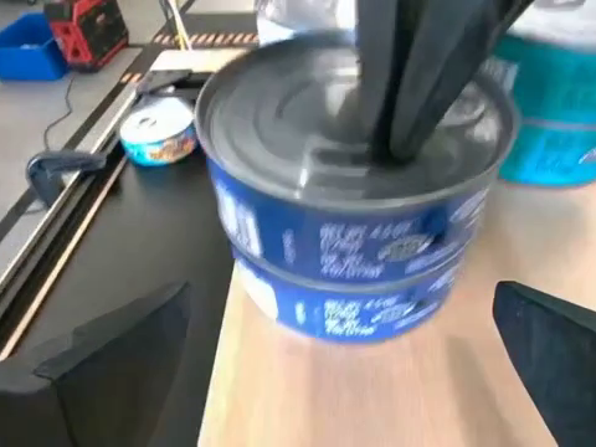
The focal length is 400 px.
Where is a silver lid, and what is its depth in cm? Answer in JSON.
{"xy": [273, 134], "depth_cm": 10.2}
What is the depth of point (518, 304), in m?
0.10
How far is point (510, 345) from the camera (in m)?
0.10
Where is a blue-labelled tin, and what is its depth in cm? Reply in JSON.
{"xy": [348, 219], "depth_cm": 8.6}
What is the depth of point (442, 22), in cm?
8.9
